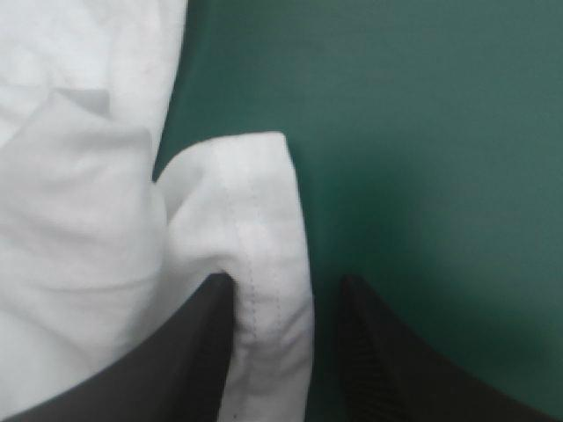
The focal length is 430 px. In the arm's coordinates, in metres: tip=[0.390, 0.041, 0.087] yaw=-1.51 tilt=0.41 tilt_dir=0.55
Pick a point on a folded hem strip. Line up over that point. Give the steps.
Folded hem strip: pixel (264, 228)
Where the gripper would land: (285, 304)
Offset right in the image ~ -0.005 m
Offset up in the image ~ 0.022 m
Image right, in the arm's axes = (cos(yaw), sin(yaw)) = (cos(-1.51), sin(-1.51)) = (0.061, -0.998)
Image up, in the arm's axes = (-sin(yaw), cos(yaw)) = (0.998, 0.061)
Move = offset right * image right + offset up * image up = -0.005 * (0.061, -0.998) + 0.022 * (0.998, 0.061) = (0.022, 0.006) m
Target = tip + move = (0.390, 0.041) + (0.022, 0.006) = (0.412, 0.047) m
Length of the move = sqrt(0.022**2 + 0.006**2) = 0.023 m
Already lined up (within 0.02 m)? 0.023 >= 0.02, so no
